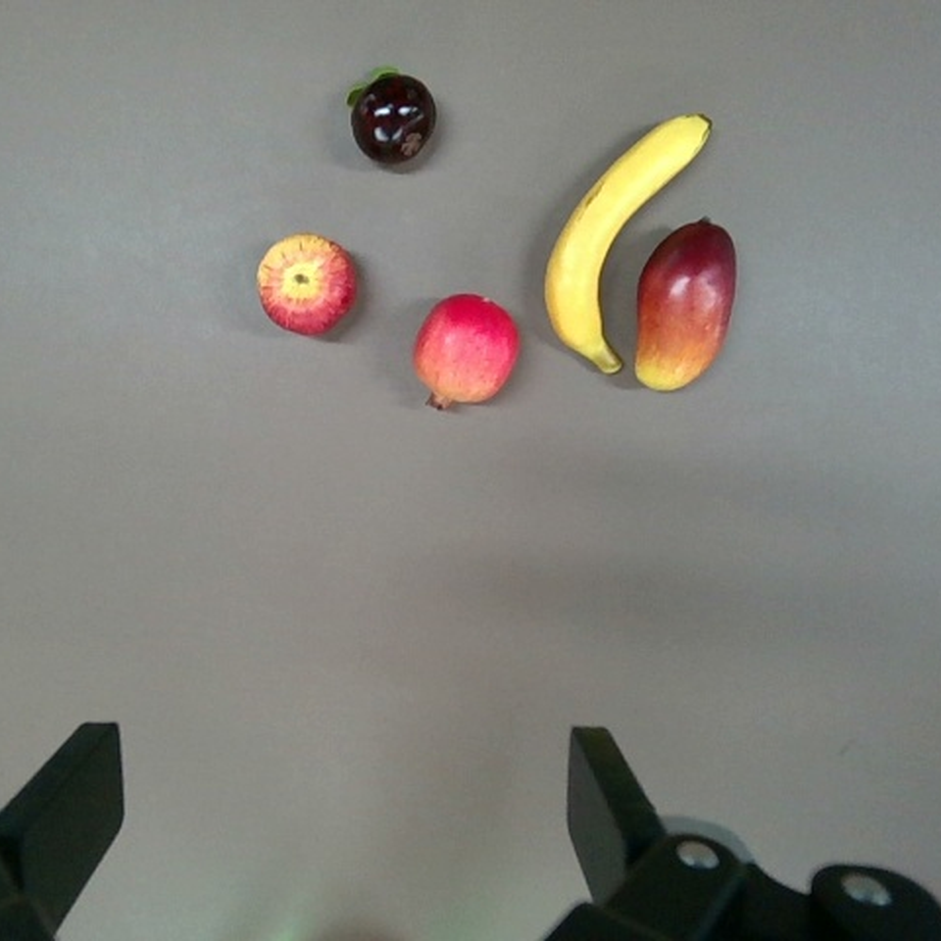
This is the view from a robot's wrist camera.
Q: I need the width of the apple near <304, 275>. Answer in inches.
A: 2.7 inches
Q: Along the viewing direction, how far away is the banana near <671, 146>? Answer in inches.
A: 20.9 inches
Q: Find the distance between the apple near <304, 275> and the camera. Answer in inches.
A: 21.1 inches
